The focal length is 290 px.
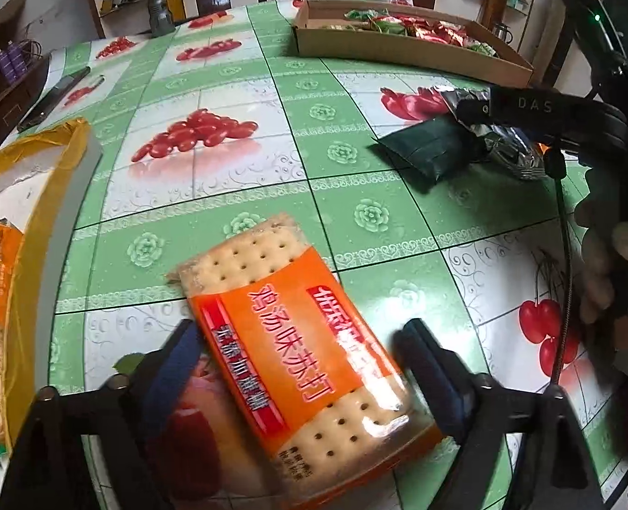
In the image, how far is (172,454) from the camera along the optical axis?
0.088 m

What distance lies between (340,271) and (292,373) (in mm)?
57

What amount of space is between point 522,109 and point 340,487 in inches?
7.31

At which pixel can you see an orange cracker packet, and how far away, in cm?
(301, 348), 9.6 cm

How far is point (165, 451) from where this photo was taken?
3.46 inches

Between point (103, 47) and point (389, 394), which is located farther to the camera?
point (103, 47)

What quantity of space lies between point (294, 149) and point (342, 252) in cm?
8.0

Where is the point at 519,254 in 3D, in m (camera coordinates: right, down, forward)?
(0.125, 0.001, 0.142)

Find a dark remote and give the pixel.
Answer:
[55, 98]

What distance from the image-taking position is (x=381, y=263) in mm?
137

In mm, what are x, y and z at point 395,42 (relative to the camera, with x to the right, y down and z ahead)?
(88, -220, 231)

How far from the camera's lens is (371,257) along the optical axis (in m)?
0.138

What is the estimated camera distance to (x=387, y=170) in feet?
0.556

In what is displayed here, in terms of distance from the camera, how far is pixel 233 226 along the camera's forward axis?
0.473 feet

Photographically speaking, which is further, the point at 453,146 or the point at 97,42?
the point at 97,42

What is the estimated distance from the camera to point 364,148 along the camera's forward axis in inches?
7.04

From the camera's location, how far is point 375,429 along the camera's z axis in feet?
0.267

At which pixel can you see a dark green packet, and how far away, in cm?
[426, 147], 17.0 cm

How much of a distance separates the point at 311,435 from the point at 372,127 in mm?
193

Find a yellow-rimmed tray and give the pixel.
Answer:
(50, 200)

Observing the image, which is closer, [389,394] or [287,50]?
[389,394]
